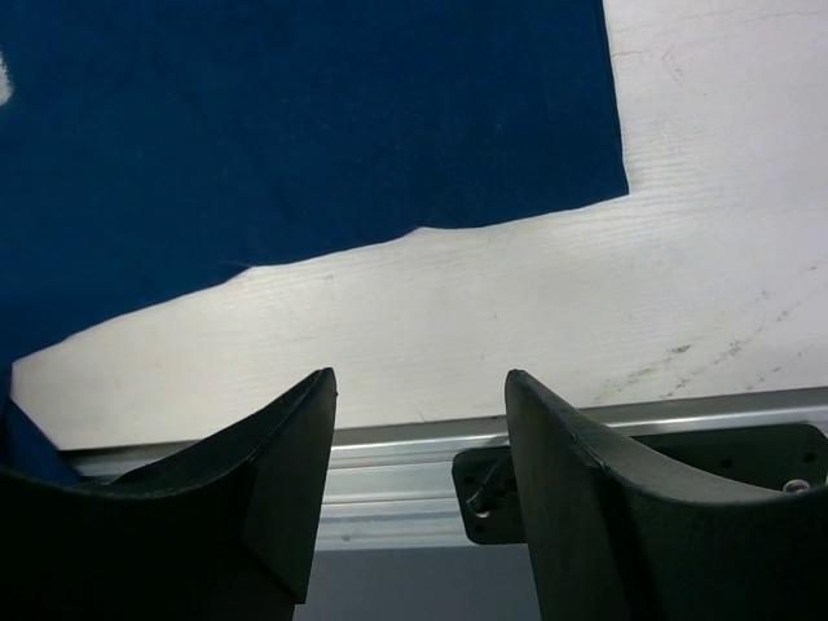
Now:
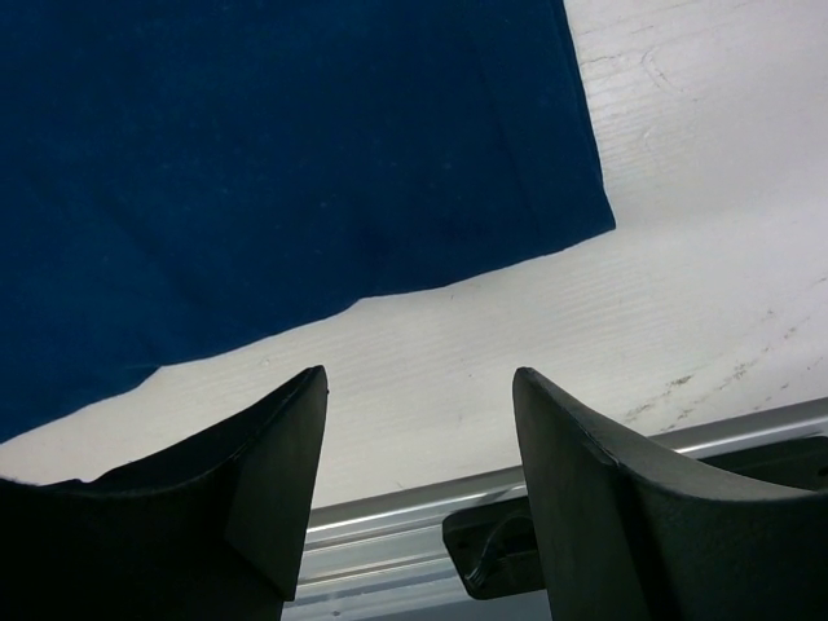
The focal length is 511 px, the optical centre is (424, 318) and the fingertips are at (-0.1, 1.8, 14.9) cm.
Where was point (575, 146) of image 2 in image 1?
[602, 122]
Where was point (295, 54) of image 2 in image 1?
[396, 25]
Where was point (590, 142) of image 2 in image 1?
[615, 120]
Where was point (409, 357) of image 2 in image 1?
[446, 289]
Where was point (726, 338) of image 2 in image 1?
[723, 313]
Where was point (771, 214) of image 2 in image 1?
[767, 201]
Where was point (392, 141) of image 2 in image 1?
[458, 101]
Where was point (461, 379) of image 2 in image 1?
[487, 318]
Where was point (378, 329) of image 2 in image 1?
[425, 257]
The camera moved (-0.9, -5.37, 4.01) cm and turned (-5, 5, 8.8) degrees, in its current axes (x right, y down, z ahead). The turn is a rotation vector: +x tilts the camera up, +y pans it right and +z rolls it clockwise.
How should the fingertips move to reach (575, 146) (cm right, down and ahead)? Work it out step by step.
In image 1: (602, 122)
Lens distortion: small
Without the rotation = (602, 122) rotated by (5, -5, -8.8) degrees = (524, 52)
Parallax in y = 52 - 146 = -94 px
Pixels from centre = 52 - 318 = -266 px
Depth = (focal length * move down - pixels from centre * move ahead) / parallax = (511 * (-5.37) - (-266) * 4.01) / (-94) = (-2744.07 - (-1066.66)) / (-94) = -1677.41 / (-94) = 17.8 cm
Right of the camera = (x - centre x) * depth / focal length = (575 - 424) * 17.8 / 511 = 5.3 cm
Down from the camera = (y - centre y) * depth / focal length = (146 - 318) * 17.8 / 511 = -6.0 cm
Offset = (right, down, depth) - fingertips = (5.3, -6.0, 17.8) - (-0.1, 1.8, 14.9) = (5.4, -7.8, 2.9) cm
Would closing now pinch that exact spot? no
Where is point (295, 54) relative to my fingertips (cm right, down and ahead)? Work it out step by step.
In image 1: (396, 25)
Lens distortion: small
Without the rotation = (396, 25) rotated by (5, -5, -8.8) degrees = (297, -30)
Parallax in y = -30 - 54 = -84 px
Pixels from centre = -30 - 318 = -348 px
Depth = (focal length * move down - pixels from centre * move ahead) / parallax = (511 * (-5.37) - (-348) * 4.01) / (-84) = (-2744.07 - (-1395.48)) / (-84) = -1348.59 / (-84) = 16.1 cm
Right of the camera = (x - centre x) * depth / focal length = (295 - 424) * 16.1 / 511 = -4.1 cm
Down from the camera = (y - centre y) * depth / focal length = (54 - 318) * 16.1 / 511 = -8.3 cm
Offset = (right, down, depth) - fingertips = (-4.1, -8.3, 16.1) - (-0.1, 1.8, 14.9) = (-4.0, -10.1, 1.2) cm
Would closing now pinch that exact spot? no
